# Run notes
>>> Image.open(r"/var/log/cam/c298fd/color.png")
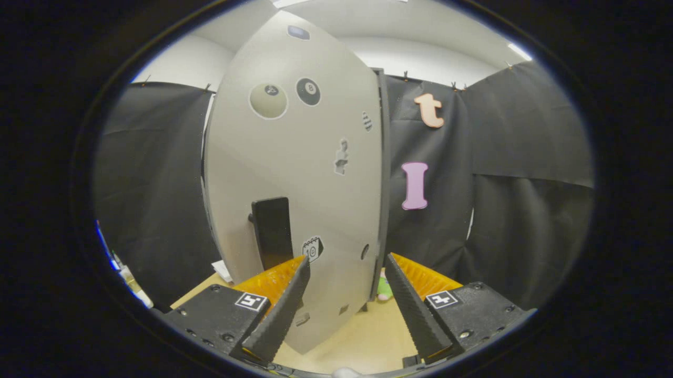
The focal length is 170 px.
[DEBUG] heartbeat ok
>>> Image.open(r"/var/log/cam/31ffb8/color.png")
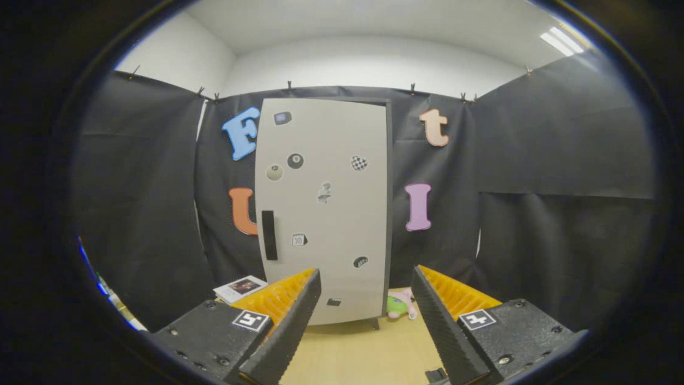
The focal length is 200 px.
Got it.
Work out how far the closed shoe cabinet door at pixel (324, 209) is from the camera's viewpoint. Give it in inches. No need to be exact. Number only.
22
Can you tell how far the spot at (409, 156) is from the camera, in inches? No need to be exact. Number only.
45
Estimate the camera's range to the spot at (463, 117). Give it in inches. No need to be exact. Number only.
45
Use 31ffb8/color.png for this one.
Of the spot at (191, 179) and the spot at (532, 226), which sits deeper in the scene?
spot at (191, 179)
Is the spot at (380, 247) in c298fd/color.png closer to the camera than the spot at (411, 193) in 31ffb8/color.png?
Yes
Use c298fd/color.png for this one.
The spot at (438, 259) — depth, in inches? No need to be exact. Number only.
42
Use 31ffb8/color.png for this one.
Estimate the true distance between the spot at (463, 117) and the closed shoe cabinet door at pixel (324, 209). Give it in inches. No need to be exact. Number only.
50
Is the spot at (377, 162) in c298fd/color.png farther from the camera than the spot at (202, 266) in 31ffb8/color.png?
No
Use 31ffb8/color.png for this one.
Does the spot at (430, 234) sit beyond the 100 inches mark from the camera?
No
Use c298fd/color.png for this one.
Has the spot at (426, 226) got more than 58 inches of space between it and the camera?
No
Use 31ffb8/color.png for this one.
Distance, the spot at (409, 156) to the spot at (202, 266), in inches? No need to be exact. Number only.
61
